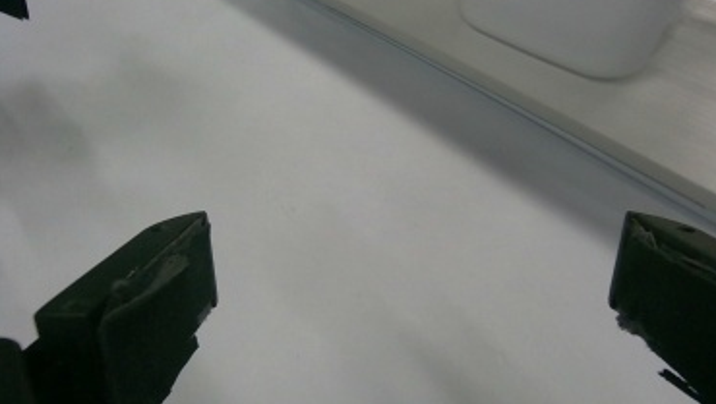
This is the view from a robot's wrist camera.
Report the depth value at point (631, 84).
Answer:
0.221 m
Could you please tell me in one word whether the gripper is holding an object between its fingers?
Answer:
No
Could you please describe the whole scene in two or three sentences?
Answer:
Two dark, worn-looking gripper fingers are spread apart over a mostly bare, whitish surface with soft shadows. In the upper right is part of a pale, flat-edged object with a rounded-corner shape on it. The image is slightly blurry.
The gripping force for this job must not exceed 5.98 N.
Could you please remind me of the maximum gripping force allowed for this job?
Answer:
5.98 N
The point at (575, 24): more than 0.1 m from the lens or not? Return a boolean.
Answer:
true
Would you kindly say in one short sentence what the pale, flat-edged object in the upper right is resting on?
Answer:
It appears to be resting on a plain white surface.
